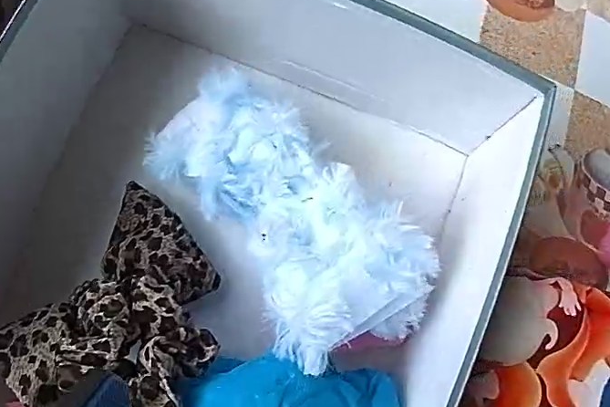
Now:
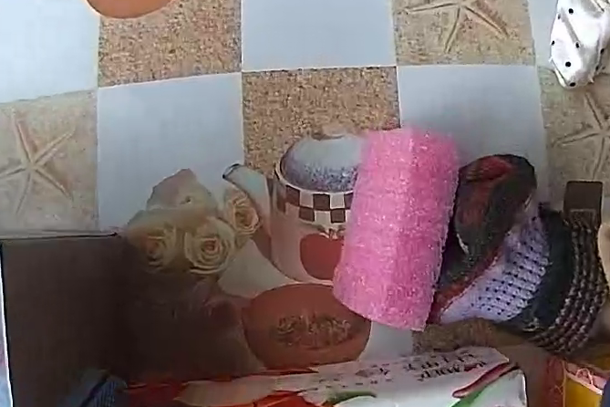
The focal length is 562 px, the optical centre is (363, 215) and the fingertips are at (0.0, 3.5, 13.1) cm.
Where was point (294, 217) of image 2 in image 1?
[583, 195]
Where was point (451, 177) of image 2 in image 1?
out of view
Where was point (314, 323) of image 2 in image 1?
[574, 272]
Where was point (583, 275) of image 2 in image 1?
out of view
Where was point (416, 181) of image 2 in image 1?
out of view
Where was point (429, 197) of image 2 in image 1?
out of view
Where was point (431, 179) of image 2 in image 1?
out of view
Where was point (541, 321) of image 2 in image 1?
out of view
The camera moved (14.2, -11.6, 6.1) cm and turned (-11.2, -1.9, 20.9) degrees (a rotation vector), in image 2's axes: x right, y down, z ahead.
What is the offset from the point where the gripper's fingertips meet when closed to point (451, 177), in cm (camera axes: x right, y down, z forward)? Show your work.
In image 1: out of view, so can't triangulate
Estimated depth ≈ 19.5 cm
Right of the camera = (x − centre x) × depth ÷ focal length = (451 − 363) × 19.5 ÷ 562 = 3.1 cm
Down from the camera = (y − centre y) × depth ÷ focal length = (177 − 215) × 19.5 ÷ 562 = -1.3 cm
From the fingertips = (right, down, depth) − fingertips = (3.1, -1.3, 19.5) − (0.0, 3.5, 13.1) = (3.1, -4.8, 6.4) cm
Would closing now pinch that exact spot? no
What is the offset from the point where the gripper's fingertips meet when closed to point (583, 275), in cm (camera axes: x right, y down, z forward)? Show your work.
In image 1: out of view, so can't triangulate
Estimated depth ≈ 19.6 cm
Right of the camera ≈ 8.1 cm
Down from the camera ≈ 2.2 cm
From the fingertips = (right, down, depth) − fingertips = (8.1, 2.2, 19.6) − (0.0, 3.5, 13.1) = (8.1, -1.3, 6.5) cm
Would closing now pinch that exact spot? no
